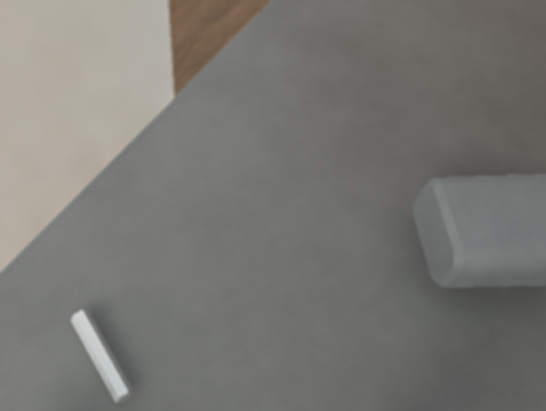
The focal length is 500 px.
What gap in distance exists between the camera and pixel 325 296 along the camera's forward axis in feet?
0.665

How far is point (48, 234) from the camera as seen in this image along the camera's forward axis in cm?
20.2

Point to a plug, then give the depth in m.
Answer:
(502, 232), 0.199 m

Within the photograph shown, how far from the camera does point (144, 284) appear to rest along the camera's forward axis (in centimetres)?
19.5

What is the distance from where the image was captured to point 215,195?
224 mm

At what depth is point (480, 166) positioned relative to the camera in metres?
0.250

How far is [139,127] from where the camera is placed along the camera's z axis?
896 millimetres

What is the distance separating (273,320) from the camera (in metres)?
0.194
